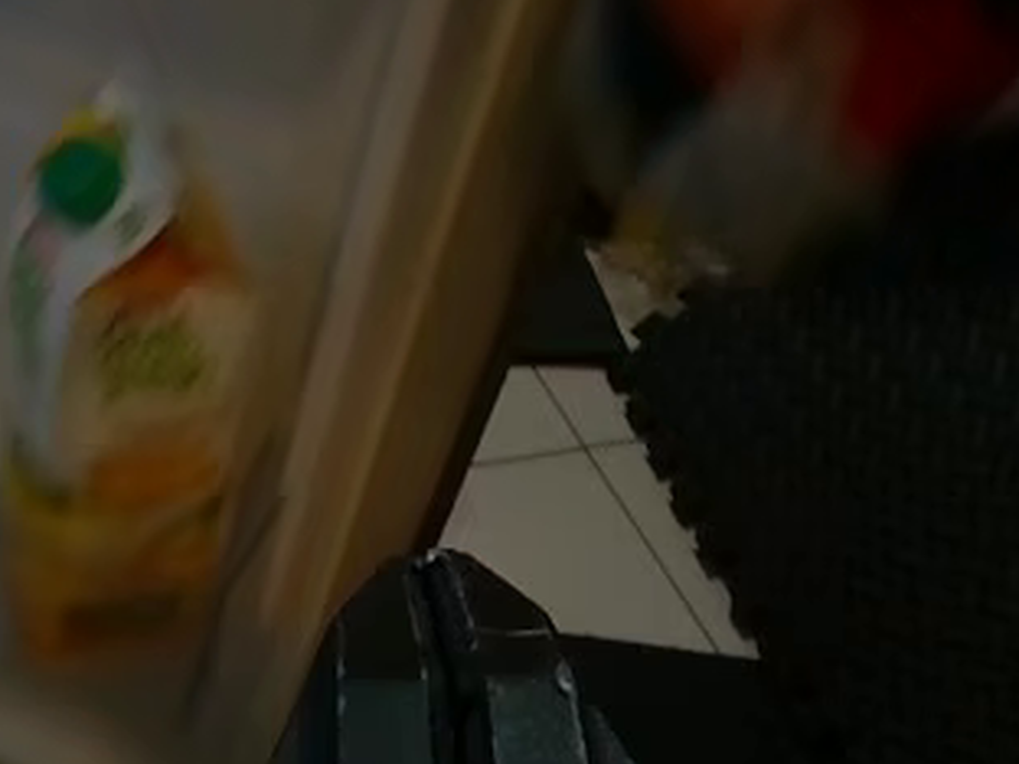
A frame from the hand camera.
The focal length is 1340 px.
**How broad is the carton? Round it. Say it as you would aloud.**
seven centimetres

